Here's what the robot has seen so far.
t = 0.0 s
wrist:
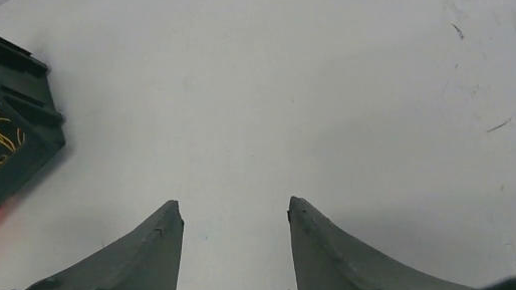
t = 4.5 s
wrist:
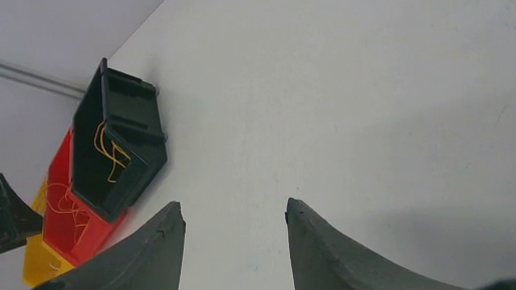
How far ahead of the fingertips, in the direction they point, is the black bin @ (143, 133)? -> 9.6 inches
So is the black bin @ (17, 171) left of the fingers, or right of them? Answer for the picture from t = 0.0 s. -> left
